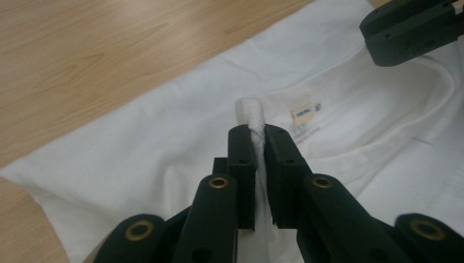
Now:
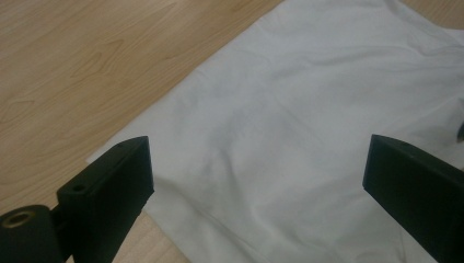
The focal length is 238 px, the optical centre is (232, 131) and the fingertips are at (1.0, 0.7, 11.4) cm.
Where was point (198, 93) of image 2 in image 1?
[167, 103]
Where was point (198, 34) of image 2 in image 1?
[185, 50]
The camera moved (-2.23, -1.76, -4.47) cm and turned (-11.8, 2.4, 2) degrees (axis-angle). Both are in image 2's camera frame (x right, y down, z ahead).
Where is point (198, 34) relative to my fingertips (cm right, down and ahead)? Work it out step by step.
Match in image 1: (185, 50)
Lens distortion: small
Corrected for the turn = (185, 50) rotated by (11.8, -2.4, -2) degrees = (165, -9)
Parallax in y = -9 - 34 = -43 px
Pixels from centre = -9 - 131 = -140 px
Depth = (focal length * move down - pixels from centre * move ahead) / parallax = (238 * (-1.76) - (-140) * (-4.47)) / (-43) = (-418.88 - 625.8) / (-43) = -1044.68 / (-43) = 24.3 cm
Right of the camera = (x - centre x) * depth / focal length = (198 - 232) * 24.3 / 238 = -3.5 cm
Down from the camera = (y - centre y) * depth / focal length = (34 - 131) * 24.3 / 238 = -9.9 cm
From the fingertips = (right, down, depth) - fingertips = (-3.5, -9.9, 24.3) - (1.0, 0.7, 11.4) = (-4.5, -10.6, 12.9) cm
Would closing now pinch that exact spot? no
